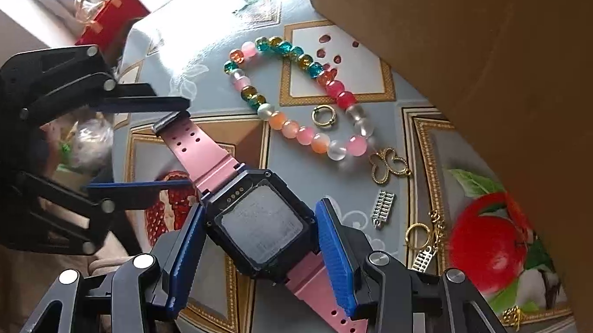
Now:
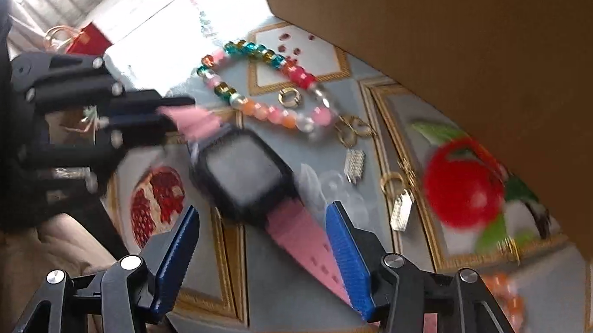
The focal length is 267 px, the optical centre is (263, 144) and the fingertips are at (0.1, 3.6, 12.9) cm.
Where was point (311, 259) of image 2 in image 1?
[320, 303]
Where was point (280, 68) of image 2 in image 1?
[317, 78]
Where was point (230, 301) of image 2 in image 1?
[234, 321]
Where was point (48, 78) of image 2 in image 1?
[41, 81]
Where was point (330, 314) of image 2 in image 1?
out of view
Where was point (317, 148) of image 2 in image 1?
[346, 180]
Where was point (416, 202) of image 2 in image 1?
[437, 257]
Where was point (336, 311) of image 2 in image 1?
out of view
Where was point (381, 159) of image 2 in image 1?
[411, 204]
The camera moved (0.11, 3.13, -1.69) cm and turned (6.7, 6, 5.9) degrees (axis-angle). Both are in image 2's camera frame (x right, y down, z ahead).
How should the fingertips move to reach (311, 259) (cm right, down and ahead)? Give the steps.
Match in image 1: (320, 303)
Lens distortion: too large to triangulate
Estimated depth ≈ 12.9 cm
Right of the camera ≈ 2.5 cm
Down from the camera ≈ 6.1 cm
Offset = (right, down, depth) − fingertips = (2.5, 6.1, 12.9) − (0.1, 3.6, 12.9) = (2.4, 2.5, 0.0) cm
Would closing now pinch that exact spot? no
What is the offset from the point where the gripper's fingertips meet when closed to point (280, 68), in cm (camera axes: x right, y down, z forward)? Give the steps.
Match in image 1: (317, 78)
Lens distortion: small
With the camera's turn undone = (317, 78) rotated by (-6.7, -6, -5.9) degrees = (282, 107)
Shift in y = 107 − 68 = 39 px
Pixels from centre = 107 − 144 = -37 px
Depth = (focal length × move down − pixels from centre × move ahead) ÷ shift = (267 × 3.13 − (-37) × (-1.69)) ÷ 39 = (835.71 − 62.53) ÷ 39 = 773.18 ÷ 39 = 19.8 cm
Right of the camera ≈ 1.3 cm
Down from the camera ≈ -5.8 cm
Offset = (right, down, depth) − fingertips = (1.3, -5.8, 19.8) − (0.1, 3.6, 12.9) = (1.2, -9.4, 6.9) cm
Would closing now pinch that exact spot? no
